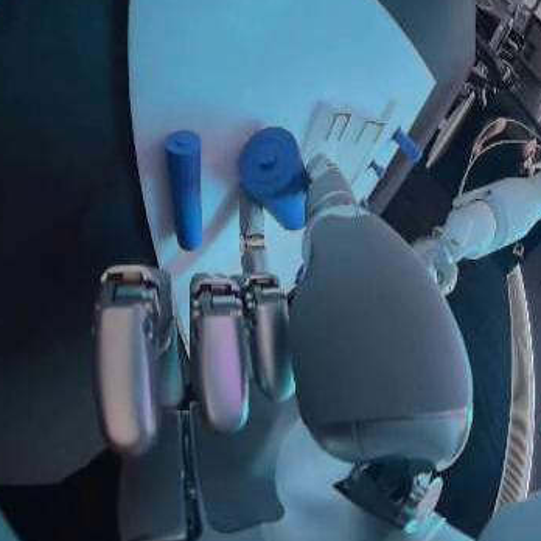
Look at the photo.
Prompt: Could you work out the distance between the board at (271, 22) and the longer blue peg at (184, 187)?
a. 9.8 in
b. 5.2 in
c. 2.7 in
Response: c

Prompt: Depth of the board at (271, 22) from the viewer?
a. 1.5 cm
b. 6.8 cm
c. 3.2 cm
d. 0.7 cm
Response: b

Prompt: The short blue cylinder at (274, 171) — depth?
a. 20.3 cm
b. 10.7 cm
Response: b

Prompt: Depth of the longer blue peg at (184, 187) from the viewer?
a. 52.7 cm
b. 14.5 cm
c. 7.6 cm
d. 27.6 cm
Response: c

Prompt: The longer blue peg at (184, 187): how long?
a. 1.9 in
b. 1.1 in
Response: a

